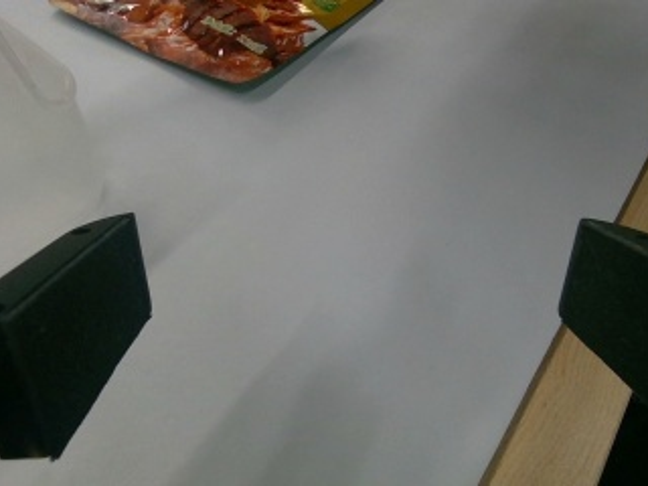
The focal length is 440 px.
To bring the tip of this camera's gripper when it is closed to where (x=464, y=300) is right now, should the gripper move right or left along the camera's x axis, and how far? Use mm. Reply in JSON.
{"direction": "right", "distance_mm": 43}

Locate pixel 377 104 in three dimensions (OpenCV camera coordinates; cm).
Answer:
(2.8, -7.3, 23.2)

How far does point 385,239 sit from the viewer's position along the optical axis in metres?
0.180

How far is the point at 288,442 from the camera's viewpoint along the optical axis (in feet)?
0.439

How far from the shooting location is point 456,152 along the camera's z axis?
21.2cm

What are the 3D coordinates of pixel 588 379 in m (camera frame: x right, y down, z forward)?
(0.096, 0.049, 0.158)

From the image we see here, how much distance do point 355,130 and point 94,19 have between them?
17.2 centimetres

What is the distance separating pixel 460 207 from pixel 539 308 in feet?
0.175

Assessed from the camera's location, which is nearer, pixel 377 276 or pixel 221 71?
pixel 377 276

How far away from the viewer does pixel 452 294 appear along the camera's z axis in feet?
0.545

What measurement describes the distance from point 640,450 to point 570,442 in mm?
21

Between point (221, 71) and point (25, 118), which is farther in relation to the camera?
point (221, 71)

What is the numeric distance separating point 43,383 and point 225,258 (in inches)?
4.42

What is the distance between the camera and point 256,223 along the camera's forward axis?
182mm

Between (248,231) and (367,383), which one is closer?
(367,383)

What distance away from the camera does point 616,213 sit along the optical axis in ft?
0.639

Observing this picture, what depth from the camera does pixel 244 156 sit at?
0.671 feet

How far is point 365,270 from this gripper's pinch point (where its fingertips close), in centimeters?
6.0

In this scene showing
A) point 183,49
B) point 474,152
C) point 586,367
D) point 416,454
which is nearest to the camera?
point 416,454

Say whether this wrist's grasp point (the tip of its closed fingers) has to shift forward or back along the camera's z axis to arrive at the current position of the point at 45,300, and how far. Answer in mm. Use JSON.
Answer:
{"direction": "back", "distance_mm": 48}

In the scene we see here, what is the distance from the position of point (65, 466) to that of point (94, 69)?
20.2 cm

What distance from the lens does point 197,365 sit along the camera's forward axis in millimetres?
146

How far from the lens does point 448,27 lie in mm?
280

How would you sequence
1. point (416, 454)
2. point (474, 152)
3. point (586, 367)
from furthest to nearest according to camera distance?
point (474, 152) > point (586, 367) > point (416, 454)

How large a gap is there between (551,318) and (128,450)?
15.0 cm

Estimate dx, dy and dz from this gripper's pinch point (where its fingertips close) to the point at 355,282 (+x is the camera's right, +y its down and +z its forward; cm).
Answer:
(0.2, 1.3, 5.6)

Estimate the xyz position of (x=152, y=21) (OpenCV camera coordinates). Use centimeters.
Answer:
(-10.0, -12.9, 25.4)
